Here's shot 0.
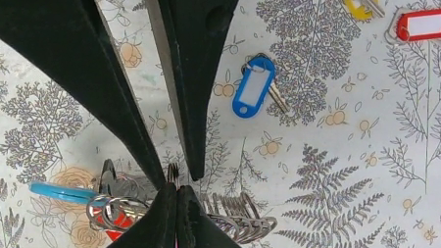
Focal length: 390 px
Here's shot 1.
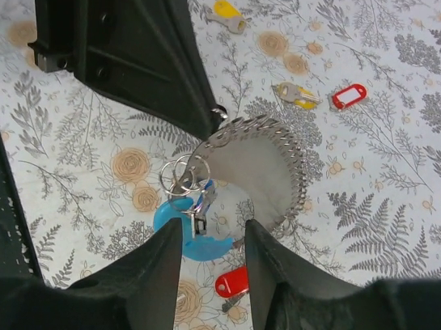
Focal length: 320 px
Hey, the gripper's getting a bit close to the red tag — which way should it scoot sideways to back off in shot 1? Left
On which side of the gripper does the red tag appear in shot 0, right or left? Right
